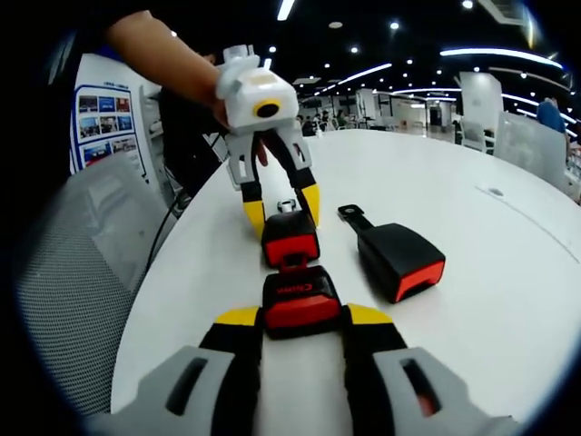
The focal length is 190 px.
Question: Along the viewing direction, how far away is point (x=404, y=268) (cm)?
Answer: About 10.9 cm

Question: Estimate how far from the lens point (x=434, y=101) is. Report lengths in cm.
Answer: About 384.7 cm

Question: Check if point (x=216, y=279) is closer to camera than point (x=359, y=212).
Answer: Yep

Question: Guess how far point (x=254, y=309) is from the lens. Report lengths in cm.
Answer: About 10.6 cm

